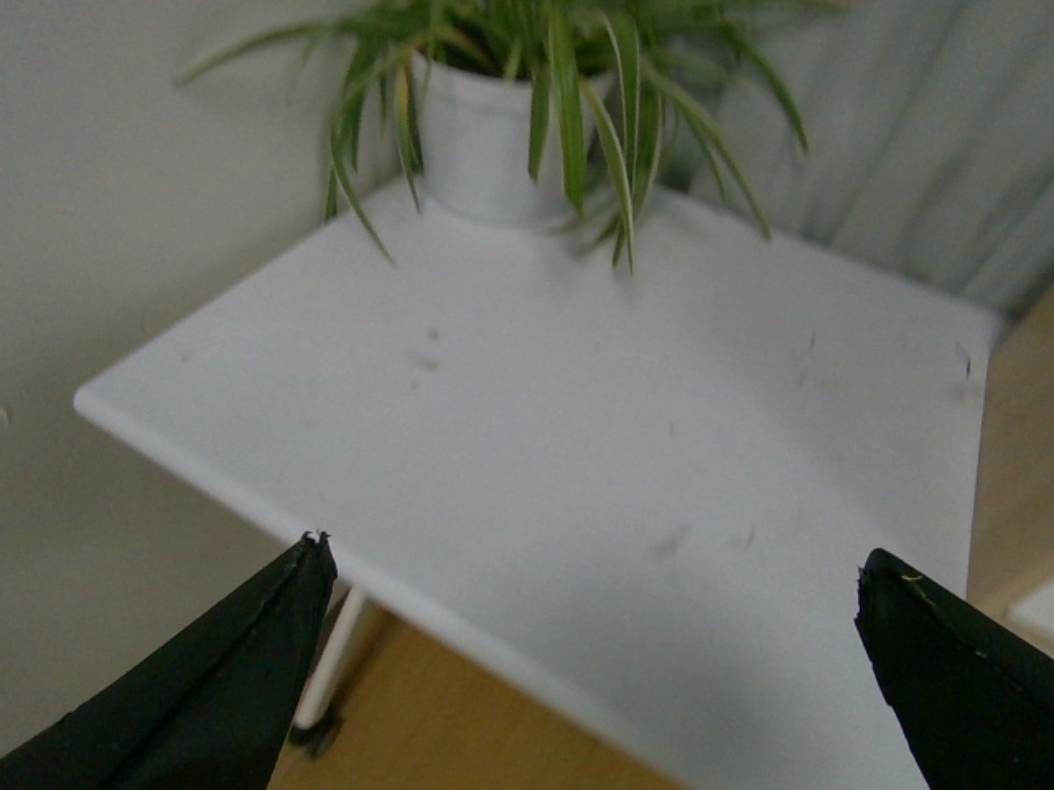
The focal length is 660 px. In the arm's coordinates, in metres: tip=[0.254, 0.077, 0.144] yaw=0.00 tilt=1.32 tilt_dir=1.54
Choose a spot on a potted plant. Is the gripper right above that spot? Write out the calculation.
Potted plant: pixel (527, 97)
Spot straight below the gripper: below the image
Gap right in the image ≈ 0.001 m
Gap up in the image ≈ 0.419 m
Image right, in the arm's axes = (cos(yaw), sin(yaw)) = (cos(0.00), sin(0.00)) = (1.000, 0.000)
Image up, in the arm's axes = (-sin(yaw), cos(yaw)) = (0.000, 1.000)
Move = gap right × image right + gap up × image up = 0.001 × (1.000, 0.000) + 0.419 × (0.000, 1.000) = (0.001, 0.419) m
New position = tip + move = (0.254, 0.077) + (0.001, 0.419) = (0.255, 0.496) m
Distance to move = √(0.001² + 0.419²) = 0.419 m
Lined up (within 0.02 m)? 0.419 ≥ 0.02, so no
